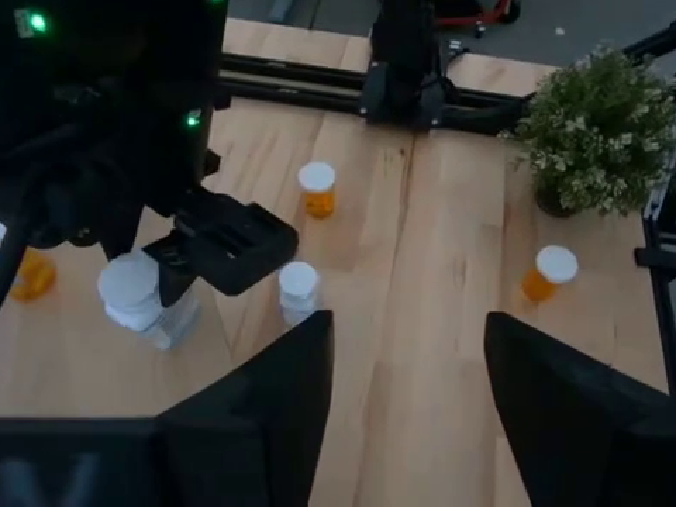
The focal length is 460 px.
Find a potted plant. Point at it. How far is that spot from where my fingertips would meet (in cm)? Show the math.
Where the fingertips would meet: at (418, 337), depth: about 11.0 cm
Potted plant: at (604, 127), depth: about 48.3 cm
Forward = object depth - fingertip depth = 48.3 - 11.0 = 37.3 cm
Right of the fingertips: about 23.4 cm
Down from the fingertips: about -15.8 cm
Straight-line distance = sqrt(forward^2 + right^2 + down^2) = sqrt(37.3^2 + 23.4^2 + (-15.8)^2) = 46.8 cm
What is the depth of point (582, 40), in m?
2.150
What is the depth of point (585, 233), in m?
0.617
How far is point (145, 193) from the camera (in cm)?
22.5
